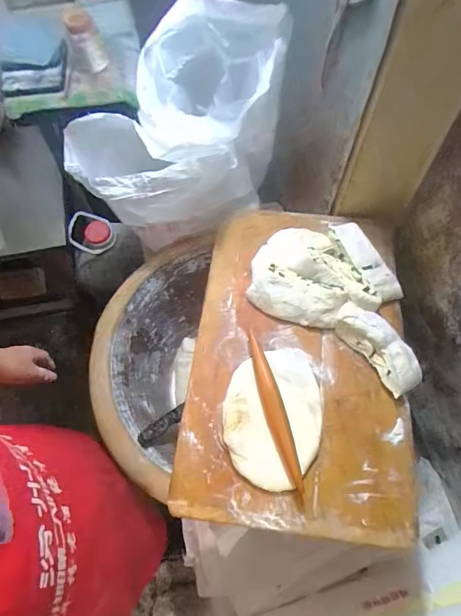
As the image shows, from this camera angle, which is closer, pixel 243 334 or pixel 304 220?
pixel 243 334

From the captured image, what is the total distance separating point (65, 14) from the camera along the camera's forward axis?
2.672ft

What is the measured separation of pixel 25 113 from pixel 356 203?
877 mm

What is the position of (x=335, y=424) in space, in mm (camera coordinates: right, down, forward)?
(185, 205, 660)

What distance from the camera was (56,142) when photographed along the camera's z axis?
0.984 m

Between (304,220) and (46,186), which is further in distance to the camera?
(46,186)

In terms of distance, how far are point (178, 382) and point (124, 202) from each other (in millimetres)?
462

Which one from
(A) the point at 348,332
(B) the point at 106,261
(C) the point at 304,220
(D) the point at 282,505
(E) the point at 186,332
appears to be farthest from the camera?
(B) the point at 106,261

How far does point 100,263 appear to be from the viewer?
4.164 feet

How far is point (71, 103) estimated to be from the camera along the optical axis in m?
0.866

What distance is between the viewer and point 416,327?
0.847 metres

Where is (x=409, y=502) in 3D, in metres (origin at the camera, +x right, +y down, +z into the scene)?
(0.288, 0.313, 0.595)

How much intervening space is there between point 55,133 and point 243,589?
3.667 feet

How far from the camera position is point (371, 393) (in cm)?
68.0

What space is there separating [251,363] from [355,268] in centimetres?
28.6

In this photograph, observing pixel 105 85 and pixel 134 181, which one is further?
pixel 105 85

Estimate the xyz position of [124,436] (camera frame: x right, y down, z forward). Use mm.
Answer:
(-199, 242, 715)

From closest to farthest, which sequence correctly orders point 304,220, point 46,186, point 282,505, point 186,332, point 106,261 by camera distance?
point 282,505, point 304,220, point 186,332, point 46,186, point 106,261

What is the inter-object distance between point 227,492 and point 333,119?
2.530 ft

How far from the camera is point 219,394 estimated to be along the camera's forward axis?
0.688 meters

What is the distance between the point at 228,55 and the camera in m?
0.781

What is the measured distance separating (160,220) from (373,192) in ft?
2.015

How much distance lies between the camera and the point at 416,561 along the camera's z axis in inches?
28.39
